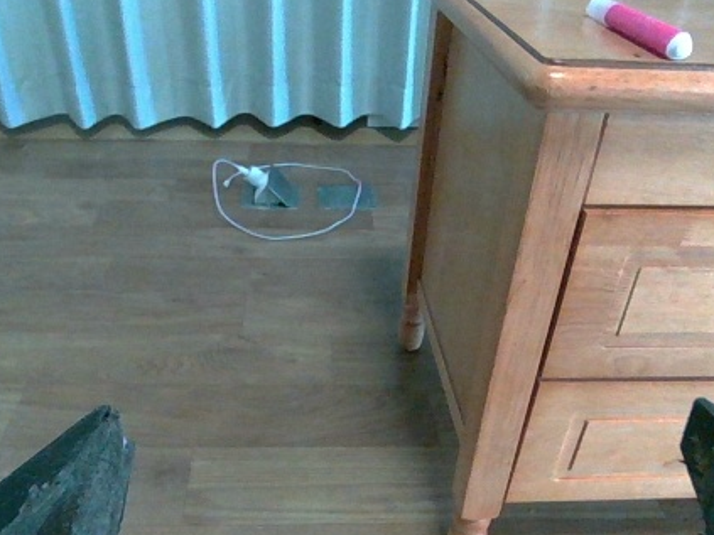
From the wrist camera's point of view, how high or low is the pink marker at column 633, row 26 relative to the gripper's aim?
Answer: up by 0.6 cm
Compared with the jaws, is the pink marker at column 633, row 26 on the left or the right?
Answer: right
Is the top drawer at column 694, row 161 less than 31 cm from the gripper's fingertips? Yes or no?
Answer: no
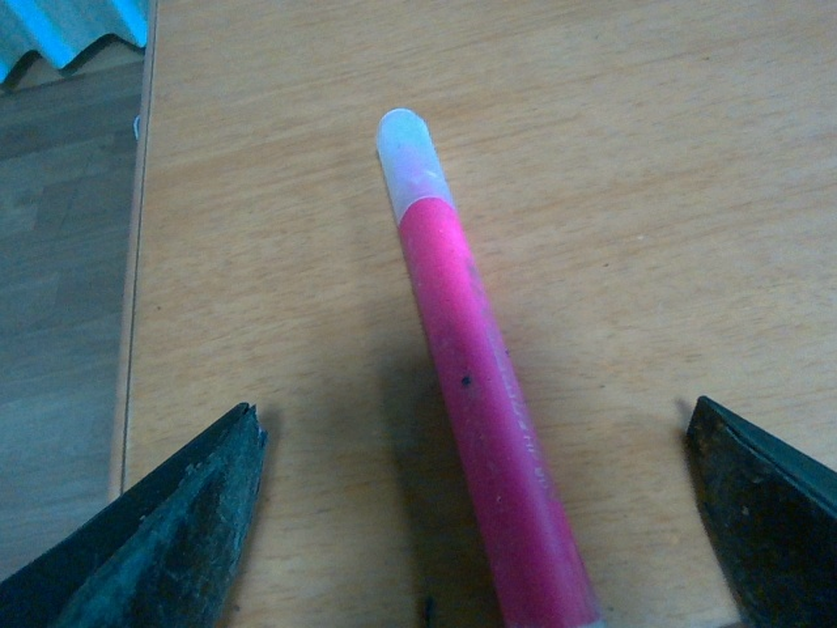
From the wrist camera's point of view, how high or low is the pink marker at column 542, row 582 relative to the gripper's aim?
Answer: down by 1.0 cm
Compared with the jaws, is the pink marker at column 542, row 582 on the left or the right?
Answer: right
